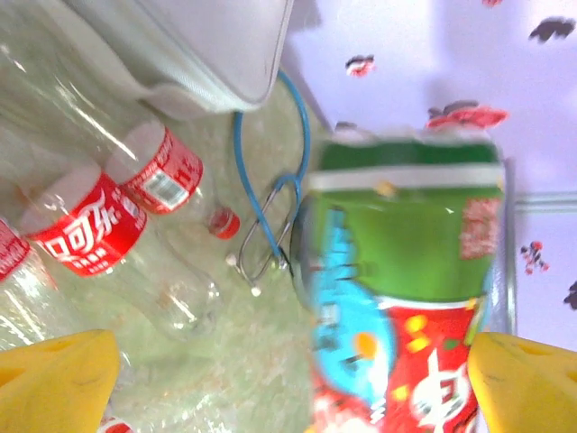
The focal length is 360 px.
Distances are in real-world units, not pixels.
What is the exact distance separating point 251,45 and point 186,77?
0.234 ft

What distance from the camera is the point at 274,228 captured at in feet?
1.602

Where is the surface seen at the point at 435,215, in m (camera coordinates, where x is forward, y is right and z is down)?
(0.094, 0.039, 0.000)

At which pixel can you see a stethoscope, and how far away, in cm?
(304,117), 55.6 cm

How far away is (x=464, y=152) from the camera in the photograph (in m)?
0.095

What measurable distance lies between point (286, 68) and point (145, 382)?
457mm

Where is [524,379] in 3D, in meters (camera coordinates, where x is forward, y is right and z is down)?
(0.071, 0.048, 0.033)

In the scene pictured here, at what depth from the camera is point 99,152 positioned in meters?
0.238

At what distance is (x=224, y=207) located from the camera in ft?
1.146

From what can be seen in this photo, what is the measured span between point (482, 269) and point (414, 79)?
49.0cm

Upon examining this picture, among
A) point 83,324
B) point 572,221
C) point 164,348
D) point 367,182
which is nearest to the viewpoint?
point 367,182

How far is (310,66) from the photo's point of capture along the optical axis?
53.2 cm

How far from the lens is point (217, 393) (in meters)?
0.388

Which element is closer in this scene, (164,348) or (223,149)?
(164,348)

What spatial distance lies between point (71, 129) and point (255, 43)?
0.540 ft

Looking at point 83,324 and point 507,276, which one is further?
point 507,276

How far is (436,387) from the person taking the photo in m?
0.103

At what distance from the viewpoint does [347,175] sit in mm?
107
